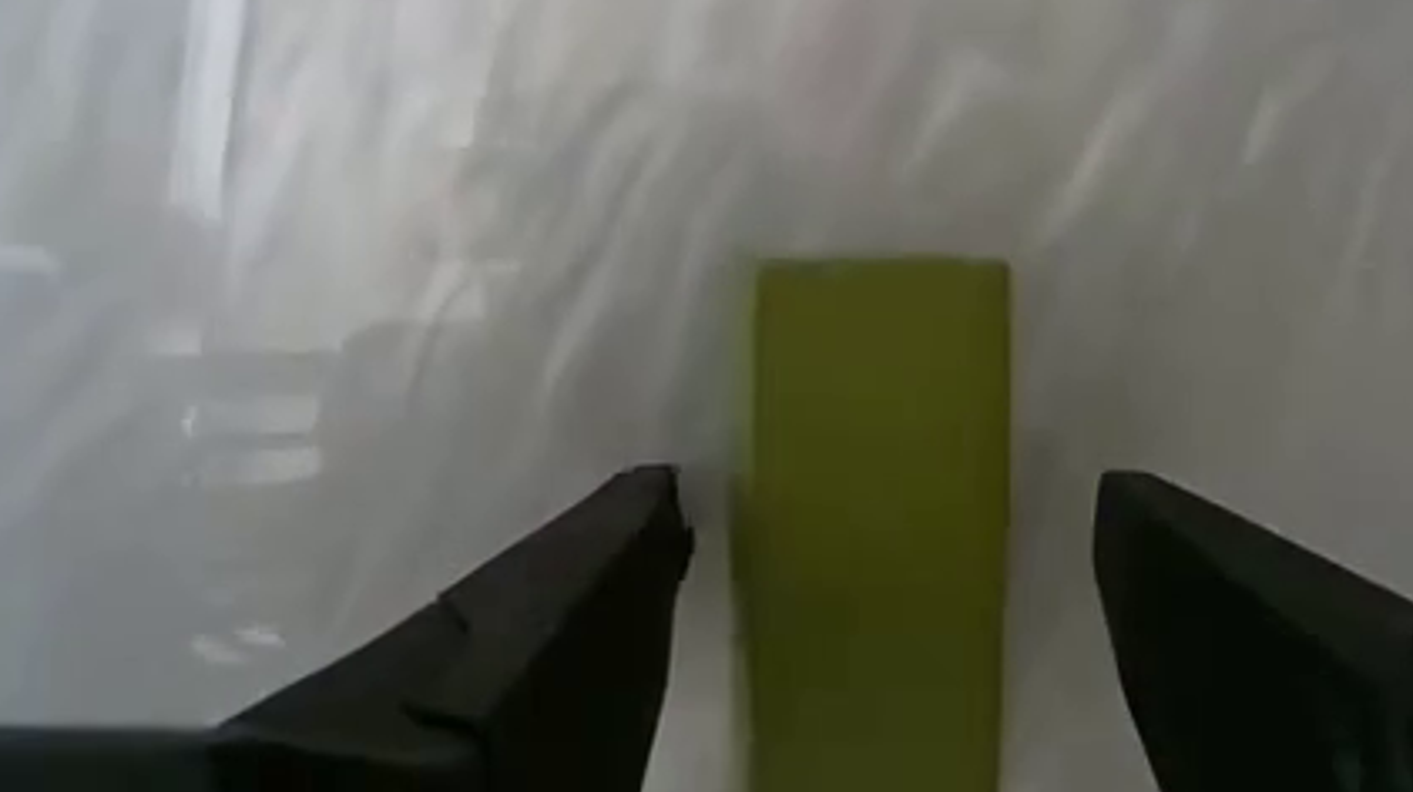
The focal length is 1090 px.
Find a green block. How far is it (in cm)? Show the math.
Position in the image: (870, 498)
Edges: (740, 594), (1001, 594)
Size in pixels = 1001 - 740 = 261 px
Actual size ≈ 2.5 cm
Distance = focal length × actual size / size in pixels = 1090 × 2.5 / 261 = 10.4 cm
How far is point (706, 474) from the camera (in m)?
0.11
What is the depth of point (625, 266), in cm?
10.7
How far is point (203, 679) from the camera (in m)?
0.11
